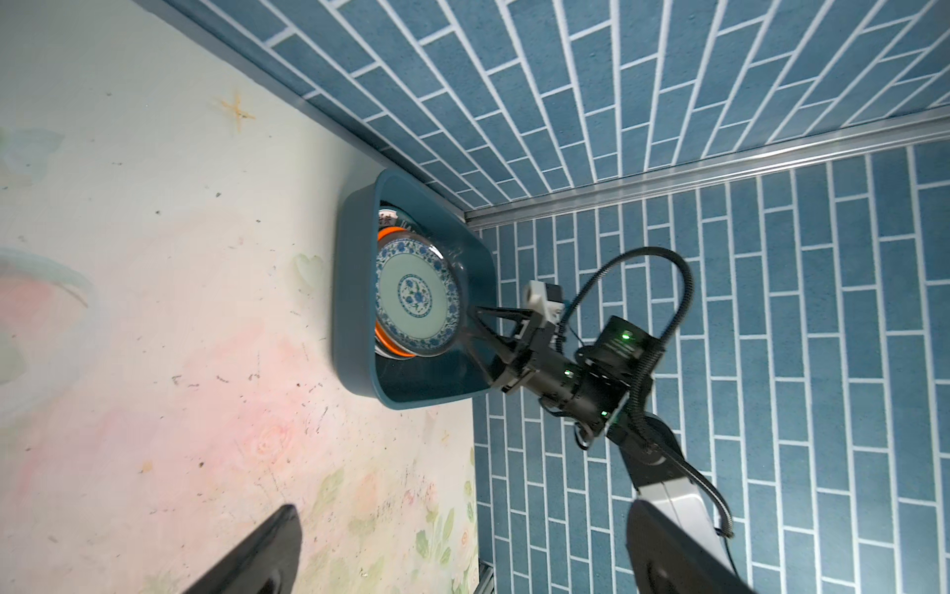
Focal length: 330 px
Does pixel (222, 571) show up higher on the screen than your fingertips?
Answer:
No.
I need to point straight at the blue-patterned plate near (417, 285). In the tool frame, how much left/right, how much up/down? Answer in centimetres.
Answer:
The gripper should go 6.5 centimetres left and 8.4 centimetres down.
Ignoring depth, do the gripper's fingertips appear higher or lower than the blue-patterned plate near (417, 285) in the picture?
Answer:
The gripper's fingertips are lower in the picture.
